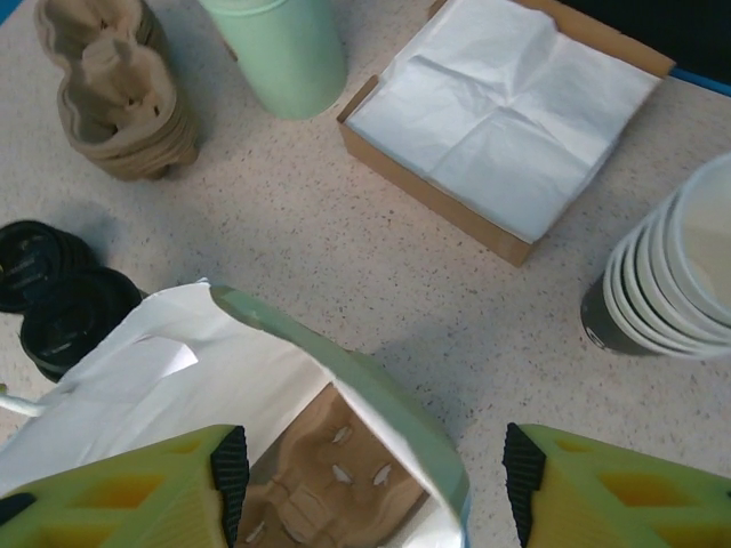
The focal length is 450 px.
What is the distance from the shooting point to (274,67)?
40.6cm

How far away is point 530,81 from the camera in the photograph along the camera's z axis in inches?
15.65

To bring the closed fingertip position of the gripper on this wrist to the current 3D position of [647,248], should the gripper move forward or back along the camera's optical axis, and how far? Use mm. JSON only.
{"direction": "forward", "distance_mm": 140}

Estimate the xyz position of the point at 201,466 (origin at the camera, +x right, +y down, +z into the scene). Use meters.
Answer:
(-0.027, 0.031, 0.072)

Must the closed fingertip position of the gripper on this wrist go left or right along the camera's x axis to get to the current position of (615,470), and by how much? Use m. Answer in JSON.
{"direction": "right", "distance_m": 0.037}

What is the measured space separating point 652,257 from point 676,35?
325 mm

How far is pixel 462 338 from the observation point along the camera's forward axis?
0.389m

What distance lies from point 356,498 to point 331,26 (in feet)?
1.352

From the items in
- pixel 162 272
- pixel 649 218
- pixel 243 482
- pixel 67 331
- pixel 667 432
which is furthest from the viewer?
pixel 162 272

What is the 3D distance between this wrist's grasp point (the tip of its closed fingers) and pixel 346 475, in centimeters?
28.6

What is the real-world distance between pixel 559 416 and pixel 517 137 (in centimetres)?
23.6

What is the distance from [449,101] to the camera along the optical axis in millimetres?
403

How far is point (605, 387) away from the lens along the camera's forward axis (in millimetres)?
361

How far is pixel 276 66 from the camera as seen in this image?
40.6 cm

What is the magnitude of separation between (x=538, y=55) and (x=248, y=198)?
30.9 centimetres

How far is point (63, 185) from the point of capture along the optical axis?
0.503m

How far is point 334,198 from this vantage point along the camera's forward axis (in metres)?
0.445

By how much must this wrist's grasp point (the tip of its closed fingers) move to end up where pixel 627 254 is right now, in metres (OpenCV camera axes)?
(0.148, -0.049, 0.161)

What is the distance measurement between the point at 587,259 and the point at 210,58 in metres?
0.467

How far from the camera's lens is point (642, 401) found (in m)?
0.354

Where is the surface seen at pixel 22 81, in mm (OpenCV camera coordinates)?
(-434, -248, 557)

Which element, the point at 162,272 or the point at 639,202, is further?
the point at 162,272

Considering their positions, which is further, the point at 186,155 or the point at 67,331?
the point at 186,155

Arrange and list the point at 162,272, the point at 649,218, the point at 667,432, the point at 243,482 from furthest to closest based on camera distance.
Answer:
the point at 162,272
the point at 667,432
the point at 649,218
the point at 243,482

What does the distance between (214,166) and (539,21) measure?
35.0 cm

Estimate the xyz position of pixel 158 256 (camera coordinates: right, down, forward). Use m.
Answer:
(-0.215, -0.023, 0.458)

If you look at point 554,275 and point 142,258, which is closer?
point 554,275
